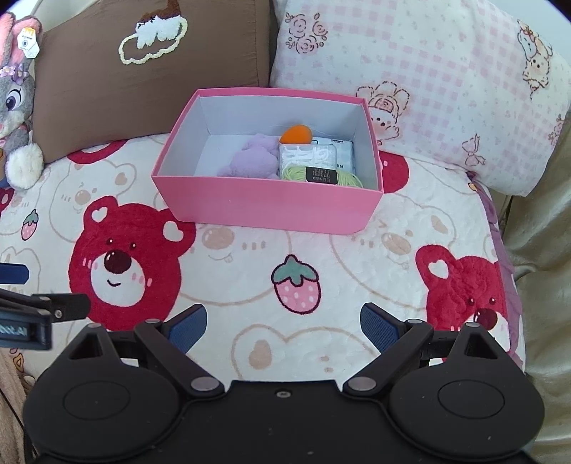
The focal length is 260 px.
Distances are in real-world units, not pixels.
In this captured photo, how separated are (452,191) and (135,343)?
528 mm

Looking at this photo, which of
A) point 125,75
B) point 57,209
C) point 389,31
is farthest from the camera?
point 57,209

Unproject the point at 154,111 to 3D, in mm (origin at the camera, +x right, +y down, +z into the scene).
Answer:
(-245, -259, 422)

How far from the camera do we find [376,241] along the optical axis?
378 millimetres

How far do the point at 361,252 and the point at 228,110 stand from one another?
32.8 cm

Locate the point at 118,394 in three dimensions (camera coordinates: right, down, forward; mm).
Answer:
(-39, 35, 47)

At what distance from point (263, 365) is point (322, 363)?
0.071 metres

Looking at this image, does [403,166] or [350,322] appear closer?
[350,322]

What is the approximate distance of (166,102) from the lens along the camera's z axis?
0.407 m

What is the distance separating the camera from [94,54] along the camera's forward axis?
0.324 meters

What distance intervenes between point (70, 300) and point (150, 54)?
0.428m

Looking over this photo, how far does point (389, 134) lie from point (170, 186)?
383mm

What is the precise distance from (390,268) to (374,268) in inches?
0.97

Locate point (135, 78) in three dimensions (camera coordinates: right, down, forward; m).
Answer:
(-0.269, -0.308, 0.361)

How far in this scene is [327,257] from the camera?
1.205 feet

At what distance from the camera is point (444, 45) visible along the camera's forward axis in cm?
27.3

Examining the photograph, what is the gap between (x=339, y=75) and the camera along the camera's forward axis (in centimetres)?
36.6

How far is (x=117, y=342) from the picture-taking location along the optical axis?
0.244ft

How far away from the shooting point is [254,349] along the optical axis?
0.307 meters

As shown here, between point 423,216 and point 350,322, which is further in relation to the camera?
point 423,216

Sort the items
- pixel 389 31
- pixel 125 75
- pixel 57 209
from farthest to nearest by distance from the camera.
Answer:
pixel 57 209 → pixel 125 75 → pixel 389 31

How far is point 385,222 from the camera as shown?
15.43 inches
